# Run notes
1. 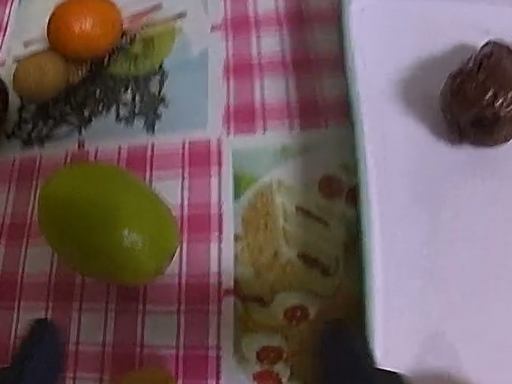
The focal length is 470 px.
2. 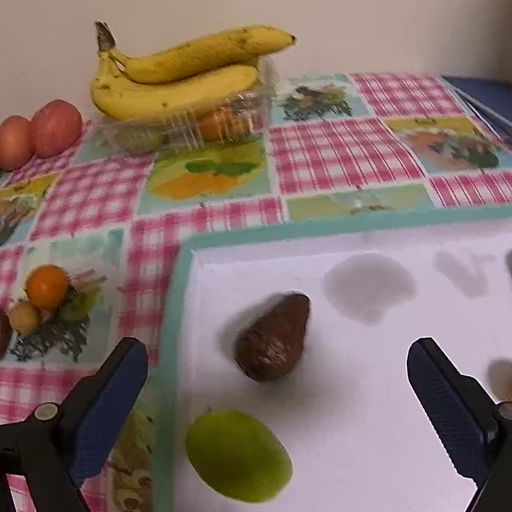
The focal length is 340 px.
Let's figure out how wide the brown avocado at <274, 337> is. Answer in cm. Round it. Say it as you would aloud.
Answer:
Three centimetres
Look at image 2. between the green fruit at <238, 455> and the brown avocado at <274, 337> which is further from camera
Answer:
The brown avocado
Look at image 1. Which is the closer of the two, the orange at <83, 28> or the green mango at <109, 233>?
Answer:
The green mango
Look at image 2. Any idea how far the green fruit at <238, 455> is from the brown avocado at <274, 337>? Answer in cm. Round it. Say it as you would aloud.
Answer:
Six centimetres
